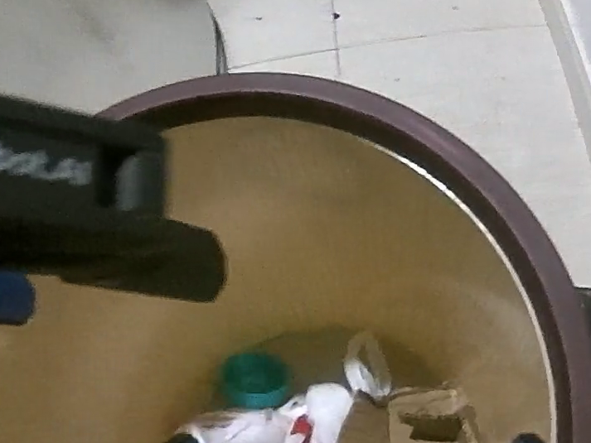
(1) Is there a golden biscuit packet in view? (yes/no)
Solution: no
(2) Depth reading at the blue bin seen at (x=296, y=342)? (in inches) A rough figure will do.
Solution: I can't find the blue bin in this picture.
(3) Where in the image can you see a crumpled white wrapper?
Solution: (x=264, y=438)
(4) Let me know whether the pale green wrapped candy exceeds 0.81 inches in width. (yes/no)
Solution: I can't answer that: there isn't a pale green wrapped candy in the photo.
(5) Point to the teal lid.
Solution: (x=252, y=377)
